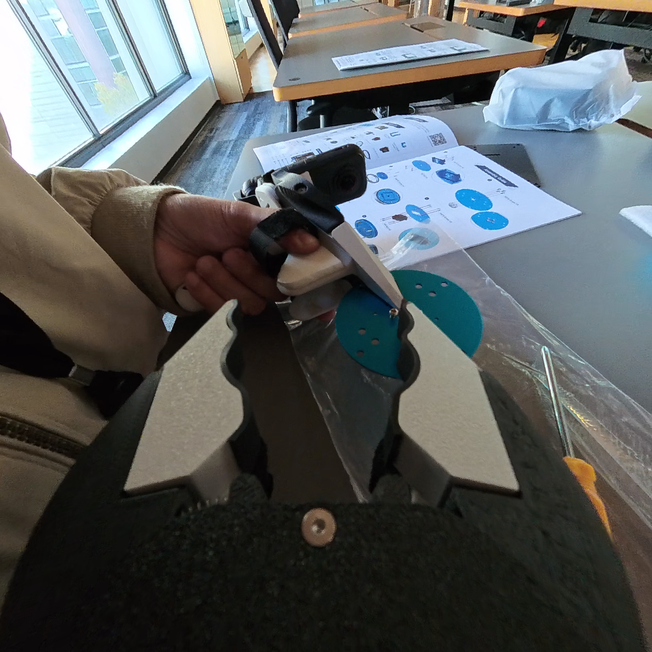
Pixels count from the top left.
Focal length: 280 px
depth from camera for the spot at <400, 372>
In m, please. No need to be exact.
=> 0.11 m
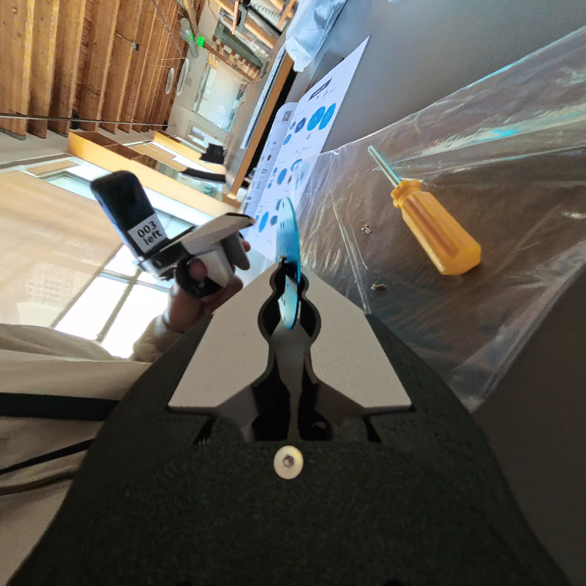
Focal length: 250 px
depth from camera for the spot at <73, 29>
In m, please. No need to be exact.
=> 3.61 m
